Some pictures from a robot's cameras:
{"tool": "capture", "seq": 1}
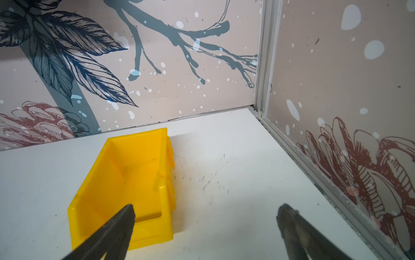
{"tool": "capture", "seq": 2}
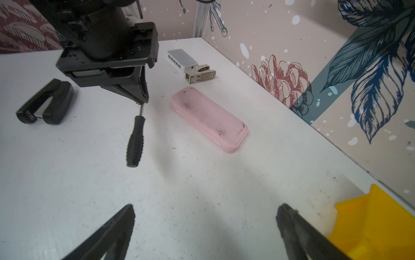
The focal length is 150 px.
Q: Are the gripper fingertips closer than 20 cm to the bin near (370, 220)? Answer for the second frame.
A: No.
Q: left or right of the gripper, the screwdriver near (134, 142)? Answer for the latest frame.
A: Left.
